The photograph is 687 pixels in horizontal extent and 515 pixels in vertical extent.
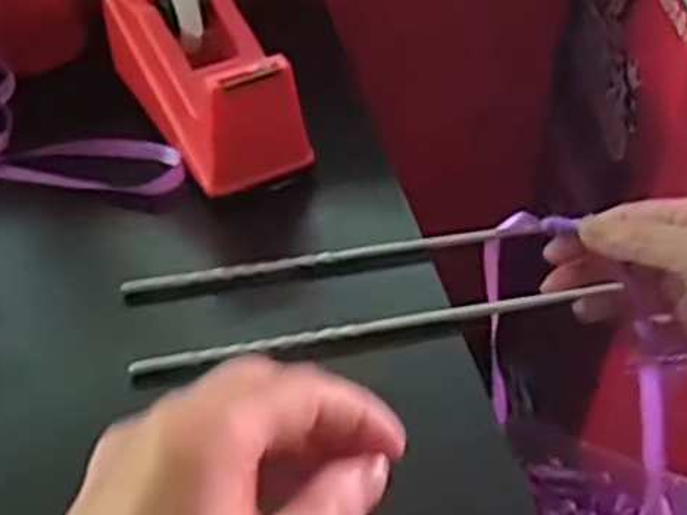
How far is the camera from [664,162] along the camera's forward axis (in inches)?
23.18

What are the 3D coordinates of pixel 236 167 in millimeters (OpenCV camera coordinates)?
(-54, -46, 474)

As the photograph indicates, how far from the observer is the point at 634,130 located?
2.052 feet

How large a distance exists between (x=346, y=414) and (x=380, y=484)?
2.6 centimetres

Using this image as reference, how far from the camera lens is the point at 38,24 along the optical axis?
57.1cm

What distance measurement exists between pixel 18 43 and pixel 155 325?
19.7 cm

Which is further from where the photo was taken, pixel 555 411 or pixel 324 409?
pixel 555 411

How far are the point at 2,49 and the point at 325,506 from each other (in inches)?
16.61

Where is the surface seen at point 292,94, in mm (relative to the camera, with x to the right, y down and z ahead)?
(-26, -82, 470)

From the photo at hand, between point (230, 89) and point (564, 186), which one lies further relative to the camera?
point (564, 186)

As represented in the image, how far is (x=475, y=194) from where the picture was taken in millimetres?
1139

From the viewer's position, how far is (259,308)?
649mm

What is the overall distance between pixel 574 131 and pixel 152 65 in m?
0.394

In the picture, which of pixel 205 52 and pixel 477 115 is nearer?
pixel 205 52

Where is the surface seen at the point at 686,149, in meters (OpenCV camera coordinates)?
(0.209, -0.066, 0.573)

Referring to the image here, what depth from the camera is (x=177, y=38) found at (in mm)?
497

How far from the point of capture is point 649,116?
23.65 inches

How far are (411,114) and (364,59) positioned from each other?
9.0 centimetres

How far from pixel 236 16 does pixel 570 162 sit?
378 mm

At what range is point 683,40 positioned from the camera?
54.2 cm

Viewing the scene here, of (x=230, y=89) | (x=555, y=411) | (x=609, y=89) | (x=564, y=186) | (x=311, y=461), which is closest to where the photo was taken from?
(x=311, y=461)

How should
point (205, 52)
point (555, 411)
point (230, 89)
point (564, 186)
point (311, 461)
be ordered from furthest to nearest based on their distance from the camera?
point (555, 411)
point (564, 186)
point (205, 52)
point (230, 89)
point (311, 461)

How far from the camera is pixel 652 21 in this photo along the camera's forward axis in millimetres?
587
